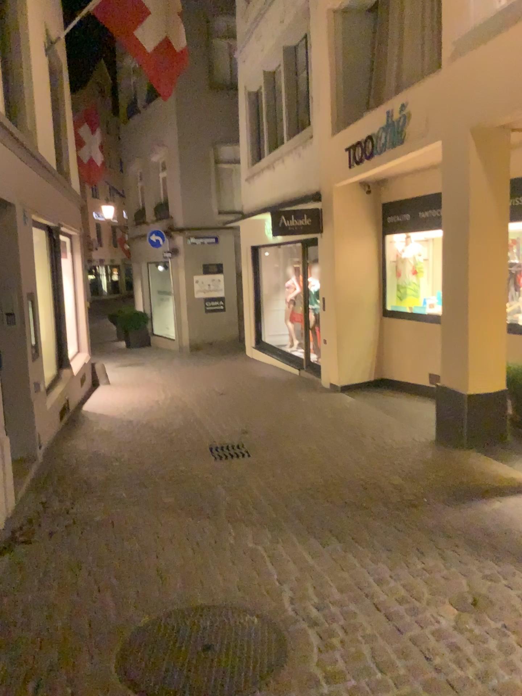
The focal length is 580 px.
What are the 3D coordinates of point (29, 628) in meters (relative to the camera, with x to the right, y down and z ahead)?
(-1.05, 1.31, 2.64)

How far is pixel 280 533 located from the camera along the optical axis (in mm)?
3646

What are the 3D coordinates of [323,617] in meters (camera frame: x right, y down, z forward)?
(0.29, 1.27, 2.67)

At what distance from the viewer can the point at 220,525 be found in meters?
3.80

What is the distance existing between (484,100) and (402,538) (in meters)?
3.33

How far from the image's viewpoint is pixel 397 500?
4.08m

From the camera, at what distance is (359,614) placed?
267 cm

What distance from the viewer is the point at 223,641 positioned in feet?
8.23

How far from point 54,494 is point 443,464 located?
121 inches

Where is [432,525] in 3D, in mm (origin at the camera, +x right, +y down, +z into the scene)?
(1080, 1155, 3627)

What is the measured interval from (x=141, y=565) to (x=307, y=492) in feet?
4.97

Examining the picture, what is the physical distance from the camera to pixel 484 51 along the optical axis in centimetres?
438

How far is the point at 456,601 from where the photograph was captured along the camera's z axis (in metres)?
2.73

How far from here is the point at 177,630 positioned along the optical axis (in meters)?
2.60

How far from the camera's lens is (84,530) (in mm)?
3744
